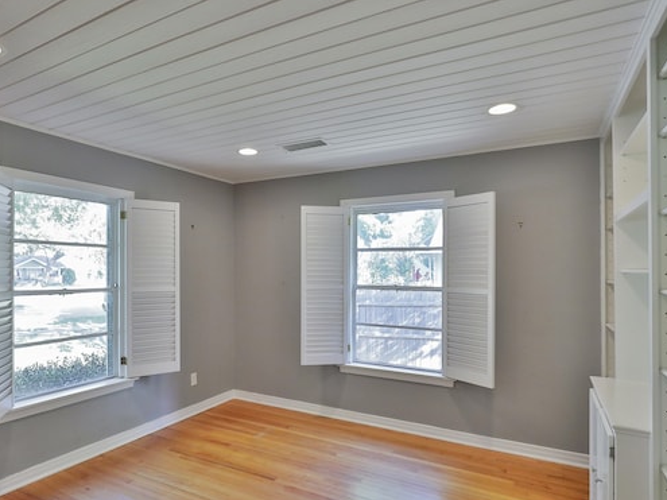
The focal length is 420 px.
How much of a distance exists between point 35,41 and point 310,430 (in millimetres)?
3388

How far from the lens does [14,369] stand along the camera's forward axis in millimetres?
2570

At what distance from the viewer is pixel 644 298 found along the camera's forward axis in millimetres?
2476

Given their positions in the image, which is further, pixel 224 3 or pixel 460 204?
pixel 460 204

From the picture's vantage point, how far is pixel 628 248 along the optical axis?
2.55m

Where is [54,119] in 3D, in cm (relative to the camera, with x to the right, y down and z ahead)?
(-181, -85, 257)

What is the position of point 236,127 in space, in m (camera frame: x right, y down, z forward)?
(-0.66, -0.83, 2.79)

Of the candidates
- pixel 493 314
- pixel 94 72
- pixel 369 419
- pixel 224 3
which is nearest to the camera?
pixel 224 3

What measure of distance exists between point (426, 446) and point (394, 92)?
108 inches

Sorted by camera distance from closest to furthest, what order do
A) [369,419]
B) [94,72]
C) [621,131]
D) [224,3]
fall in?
[224,3] < [94,72] < [621,131] < [369,419]

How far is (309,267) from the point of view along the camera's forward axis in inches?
156

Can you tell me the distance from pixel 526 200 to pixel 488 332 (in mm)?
1074

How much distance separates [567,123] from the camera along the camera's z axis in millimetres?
2947

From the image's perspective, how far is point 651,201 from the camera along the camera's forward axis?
1706mm

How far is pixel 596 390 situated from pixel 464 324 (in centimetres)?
113

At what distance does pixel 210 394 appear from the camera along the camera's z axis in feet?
13.9

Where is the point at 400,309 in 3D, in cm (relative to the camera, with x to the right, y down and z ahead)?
(61, 56, 393)

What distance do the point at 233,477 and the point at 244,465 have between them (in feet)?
0.61

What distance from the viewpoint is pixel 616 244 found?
2595 millimetres

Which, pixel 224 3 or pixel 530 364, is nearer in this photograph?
pixel 224 3

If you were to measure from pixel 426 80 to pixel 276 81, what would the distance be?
0.75 meters

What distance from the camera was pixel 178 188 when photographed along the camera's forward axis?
3.90 metres

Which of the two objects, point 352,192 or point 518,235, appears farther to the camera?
point 352,192
